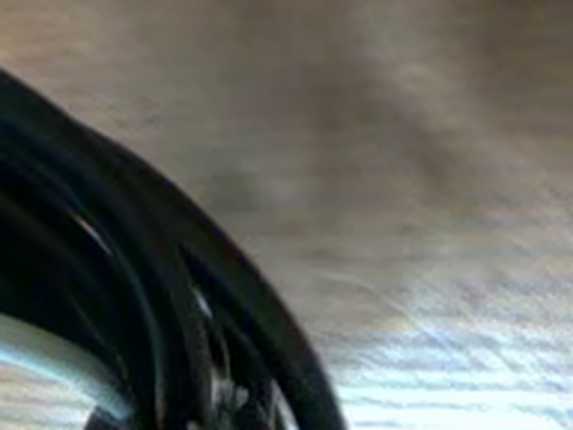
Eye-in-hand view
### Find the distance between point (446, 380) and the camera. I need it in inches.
7.3 inches

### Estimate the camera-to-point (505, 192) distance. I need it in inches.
7.1 inches

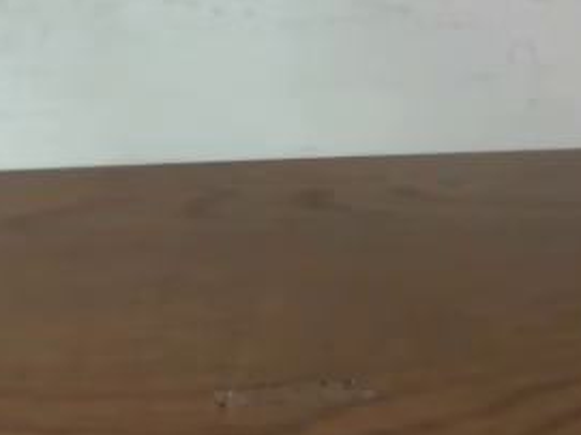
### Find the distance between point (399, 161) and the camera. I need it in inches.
24.7 inches

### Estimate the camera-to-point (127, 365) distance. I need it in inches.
14.6 inches

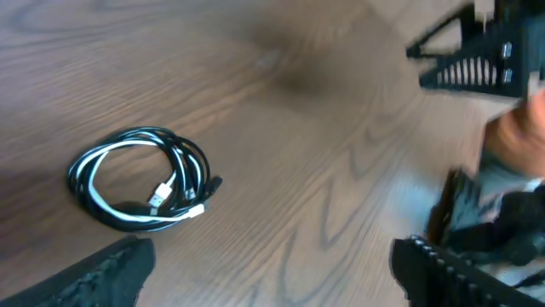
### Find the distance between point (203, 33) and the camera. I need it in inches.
18.5 inches

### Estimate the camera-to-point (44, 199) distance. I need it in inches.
10.5 inches

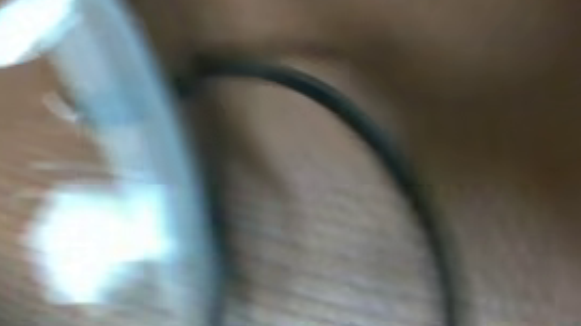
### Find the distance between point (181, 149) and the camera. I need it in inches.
6.9 inches

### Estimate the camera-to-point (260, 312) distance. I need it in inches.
6.7 inches

